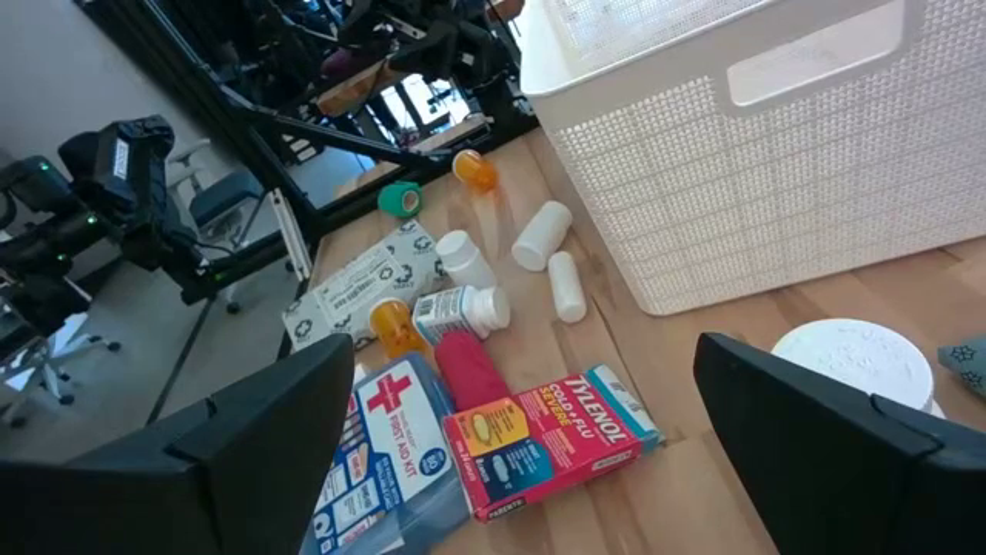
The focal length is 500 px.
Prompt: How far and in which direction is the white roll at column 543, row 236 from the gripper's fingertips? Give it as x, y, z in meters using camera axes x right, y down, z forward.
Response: (0.041, -0.058, 0.396)

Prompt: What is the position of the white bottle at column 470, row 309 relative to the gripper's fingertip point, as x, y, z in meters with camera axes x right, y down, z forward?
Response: (-0.029, 0.011, 0.344)

